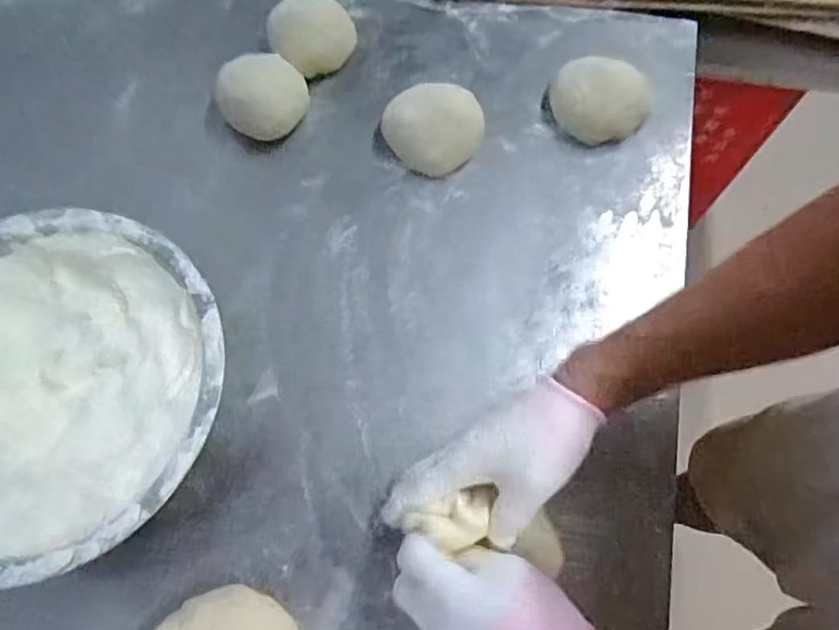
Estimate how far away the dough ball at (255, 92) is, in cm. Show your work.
Edges: (214, 97), (310, 97)
Real size ≈ 10.2 cm
Size in pixels = 310 − 214 = 96 px
Focal length ≈ 610 px
Distance = focal length × real size / size in pixels = 610 × 10.2 / 96 = 64.8 cm
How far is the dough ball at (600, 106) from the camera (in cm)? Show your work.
Edges: (547, 100), (653, 100)
Real size ≈ 11.2 cm
Size in pixels = 653 − 547 = 106 px
Distance = focal length × real size / size in pixels = 610 × 11.2 / 106 = 64.5 cm
